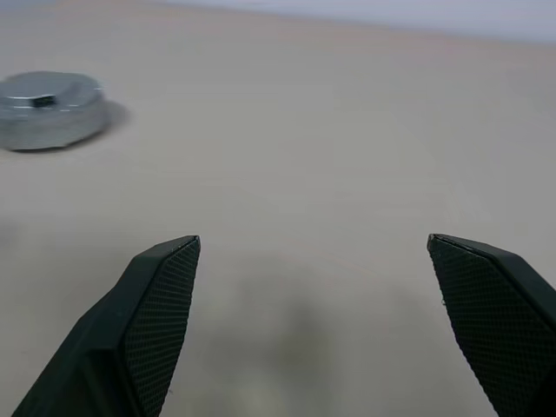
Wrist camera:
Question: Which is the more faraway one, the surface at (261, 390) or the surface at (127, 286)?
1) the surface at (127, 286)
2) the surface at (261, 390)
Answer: 2

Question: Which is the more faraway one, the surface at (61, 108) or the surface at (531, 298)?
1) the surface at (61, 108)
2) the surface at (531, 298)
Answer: 1

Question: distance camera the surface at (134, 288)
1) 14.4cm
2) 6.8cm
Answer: 2

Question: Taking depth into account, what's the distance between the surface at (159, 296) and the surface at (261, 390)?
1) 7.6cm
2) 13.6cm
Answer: 1

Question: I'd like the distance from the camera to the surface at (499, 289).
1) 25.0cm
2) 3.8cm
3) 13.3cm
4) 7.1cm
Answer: 4

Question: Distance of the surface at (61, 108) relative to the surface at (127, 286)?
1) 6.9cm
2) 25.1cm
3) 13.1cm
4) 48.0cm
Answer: 2

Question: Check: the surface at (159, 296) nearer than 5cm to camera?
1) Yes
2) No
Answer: 2

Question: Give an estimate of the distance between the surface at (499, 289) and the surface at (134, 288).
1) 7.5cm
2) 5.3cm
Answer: 1

